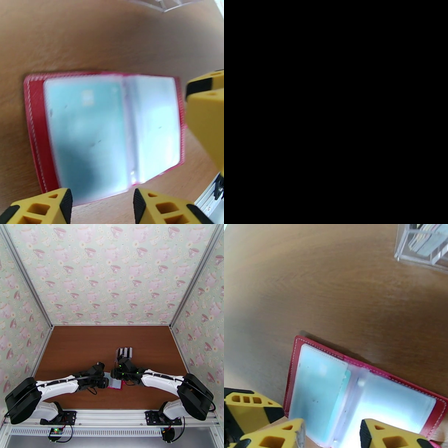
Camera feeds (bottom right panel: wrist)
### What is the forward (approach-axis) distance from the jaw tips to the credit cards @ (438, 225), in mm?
Approx. 31 millimeters.

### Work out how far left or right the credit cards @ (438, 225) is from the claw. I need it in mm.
Right 56 millimeters.

